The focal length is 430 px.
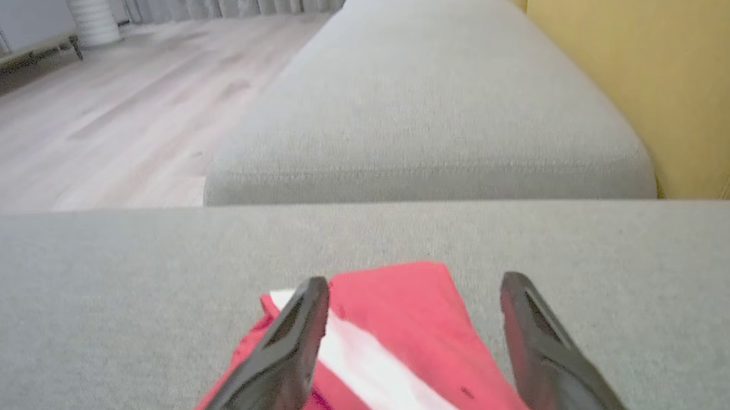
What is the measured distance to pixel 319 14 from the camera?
338.1 cm

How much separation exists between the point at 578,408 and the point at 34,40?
306.4cm

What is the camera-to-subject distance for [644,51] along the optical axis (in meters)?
0.559

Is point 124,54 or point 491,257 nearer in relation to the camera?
point 491,257

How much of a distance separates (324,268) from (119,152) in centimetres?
147.1

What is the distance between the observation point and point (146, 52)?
276.4 centimetres

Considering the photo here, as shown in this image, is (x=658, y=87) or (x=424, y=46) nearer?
(x=658, y=87)

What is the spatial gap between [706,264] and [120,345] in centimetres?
35.0

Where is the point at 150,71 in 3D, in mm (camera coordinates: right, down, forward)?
(-1090, -672, 2369)

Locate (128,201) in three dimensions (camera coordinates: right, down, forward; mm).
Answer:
(-637, -6, 1223)

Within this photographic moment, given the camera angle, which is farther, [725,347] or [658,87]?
[658,87]

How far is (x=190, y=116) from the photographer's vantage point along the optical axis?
1731 mm

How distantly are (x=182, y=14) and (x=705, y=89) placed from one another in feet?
12.805

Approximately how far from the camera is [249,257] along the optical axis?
11.63 inches

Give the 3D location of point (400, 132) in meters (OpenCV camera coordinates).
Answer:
(0.043, -0.087, 0.525)

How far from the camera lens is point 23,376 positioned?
0.741 ft

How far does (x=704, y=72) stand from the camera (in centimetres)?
43.3

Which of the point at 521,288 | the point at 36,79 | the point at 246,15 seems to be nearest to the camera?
the point at 521,288

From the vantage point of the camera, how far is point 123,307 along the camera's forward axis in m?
0.263

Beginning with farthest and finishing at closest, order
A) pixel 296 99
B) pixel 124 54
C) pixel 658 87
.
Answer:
pixel 124 54 > pixel 296 99 > pixel 658 87

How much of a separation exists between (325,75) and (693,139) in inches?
20.20

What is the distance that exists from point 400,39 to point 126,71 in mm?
2096

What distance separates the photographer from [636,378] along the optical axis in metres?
0.179
